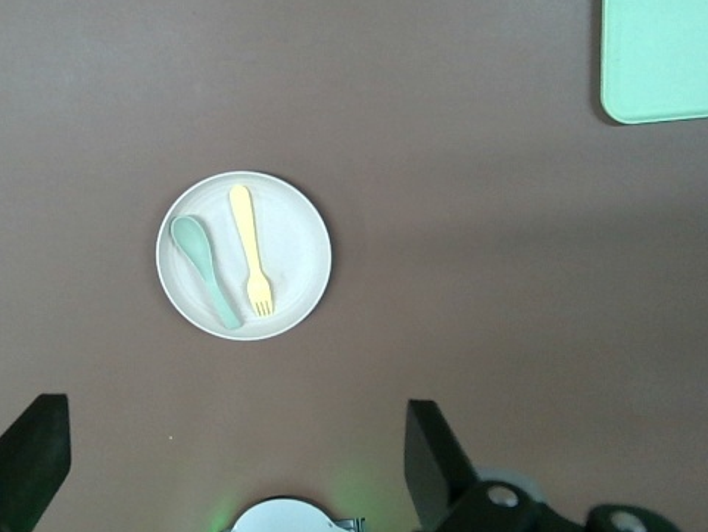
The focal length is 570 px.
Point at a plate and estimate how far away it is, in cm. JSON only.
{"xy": [295, 249], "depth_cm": 66.4}
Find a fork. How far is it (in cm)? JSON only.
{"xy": [259, 289], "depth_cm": 66.9}
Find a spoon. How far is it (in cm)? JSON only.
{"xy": [187, 232], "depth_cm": 65.3}
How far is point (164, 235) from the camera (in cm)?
66.1
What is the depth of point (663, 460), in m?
0.706
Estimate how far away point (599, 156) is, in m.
0.638
